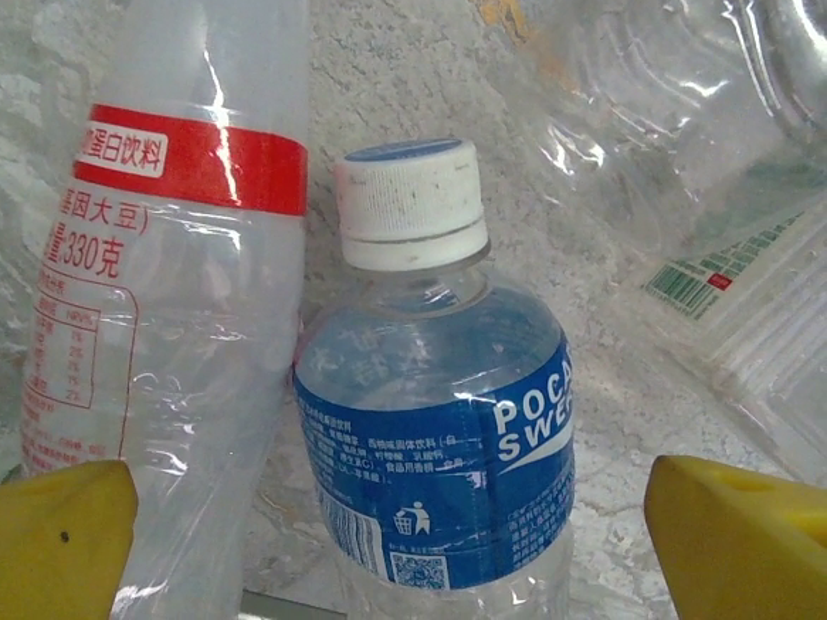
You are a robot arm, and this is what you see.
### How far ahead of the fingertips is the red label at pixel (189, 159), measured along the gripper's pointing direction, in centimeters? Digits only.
2.8

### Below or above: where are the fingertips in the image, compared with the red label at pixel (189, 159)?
below

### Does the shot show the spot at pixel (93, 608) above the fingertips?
no

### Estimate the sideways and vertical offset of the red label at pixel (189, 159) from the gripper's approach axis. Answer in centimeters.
3.5 left; 4.9 up

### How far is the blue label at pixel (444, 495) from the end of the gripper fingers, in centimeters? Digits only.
2.0

